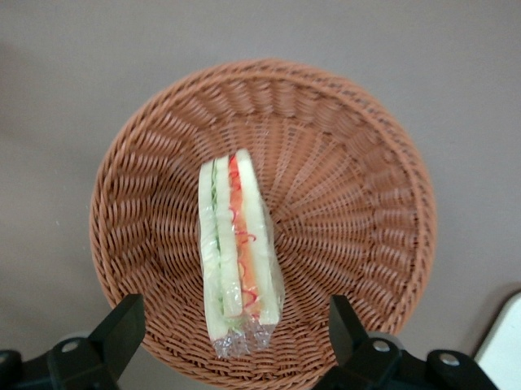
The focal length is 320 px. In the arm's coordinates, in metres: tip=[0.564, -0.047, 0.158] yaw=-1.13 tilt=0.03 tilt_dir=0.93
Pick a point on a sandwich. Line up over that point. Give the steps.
Sandwich: pixel (237, 243)
Going straight down, the gripper lands at: (245, 264)
Gap right in the picture ≈ -0.007 m
Gap up in the picture ≈ 0.012 m
Picture right, in the arm's axes = (cos(yaw), sin(yaw)) = (cos(-1.13), sin(-1.13)) = (0.427, -0.904)
Picture up, in the arm's axes = (-sin(yaw), cos(yaw)) = (0.904, 0.427)
Move = gap right × picture right + gap up × picture up = -0.007 × (0.427, -0.904) + 0.012 × (0.904, 0.427) = (0.008, 0.011) m
New position = tip + move = (0.564, -0.047) + (0.008, 0.011) = (0.572, -0.036) m
Distance to move = √(0.008² + 0.011²) = 0.014 m
Lined up to begin with (within 0.02 m)? 0.014 < 0.02, so yes
